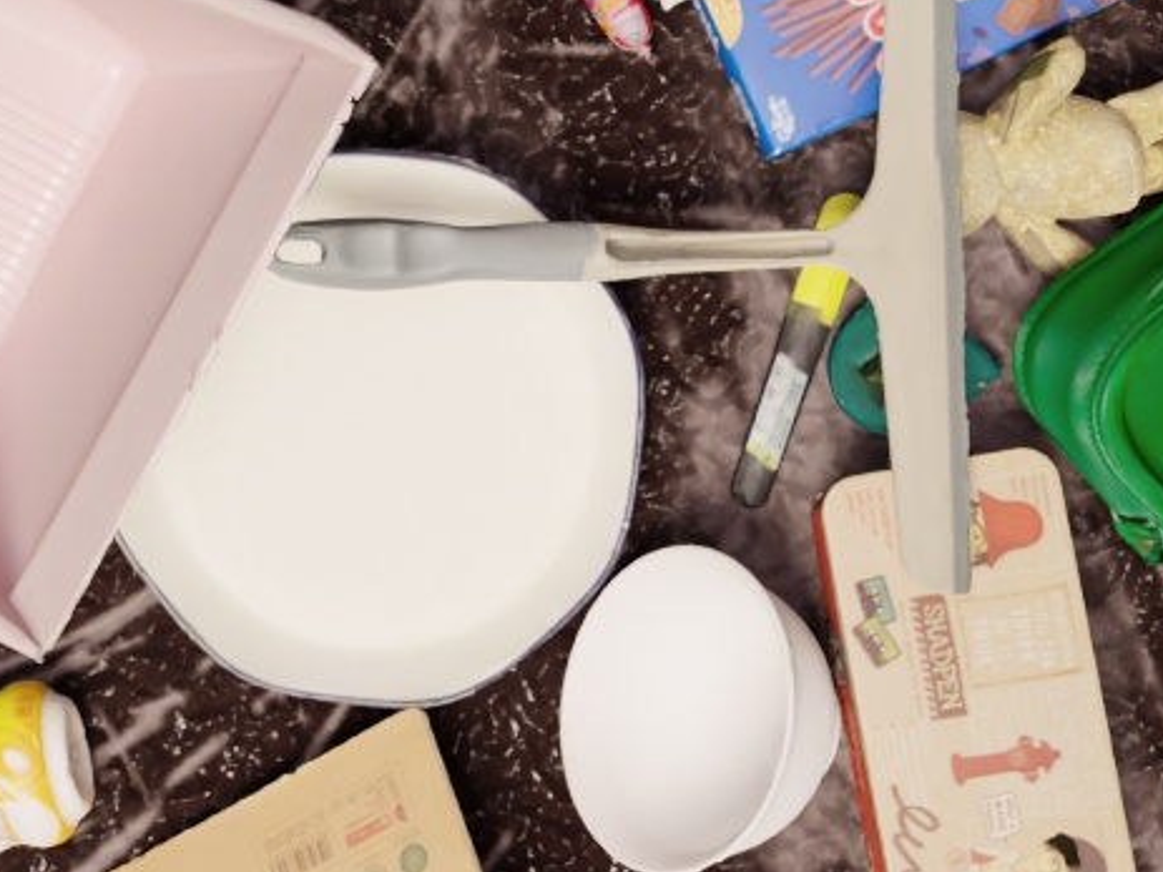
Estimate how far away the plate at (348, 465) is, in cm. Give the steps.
Edges: (531, 201), (260, 687)
True span across the view ≈ 20.9 cm
Apparent span = √((531 − 260)² + (687 − 201)²) = 556 px
Focal length ≈ 2300 px
Depth = focal length × true span / apparent span = 2300 × 20.9 / 556 = 86.5 cm
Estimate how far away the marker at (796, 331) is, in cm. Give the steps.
Edges: (852, 194), (750, 507)
True span across the view ≈ 12.4 cm
Apparent span = √((852 − 750)² + (507 − 194)²) = 329 px
Depth = focal length × true span / apparent span = 2300 × 12.4 / 329 = 86.7 cm
